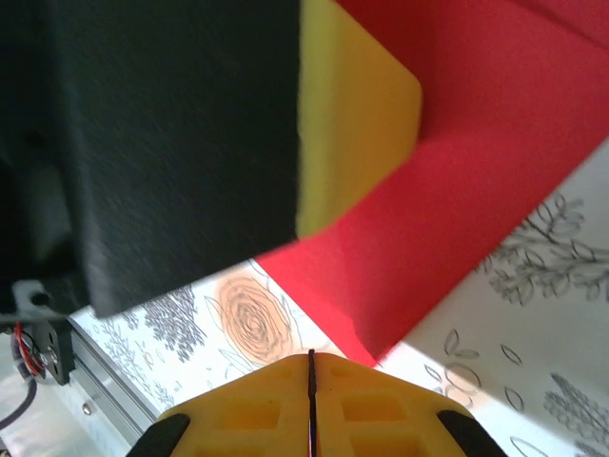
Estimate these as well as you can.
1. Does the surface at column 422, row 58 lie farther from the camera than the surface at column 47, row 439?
nope
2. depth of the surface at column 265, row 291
It's about 131 millimetres away.
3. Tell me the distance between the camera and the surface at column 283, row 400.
68 millimetres from the camera.
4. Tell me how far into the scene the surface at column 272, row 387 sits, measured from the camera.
72 millimetres.
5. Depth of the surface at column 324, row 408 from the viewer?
The camera is 64 millimetres from the surface at column 324, row 408.
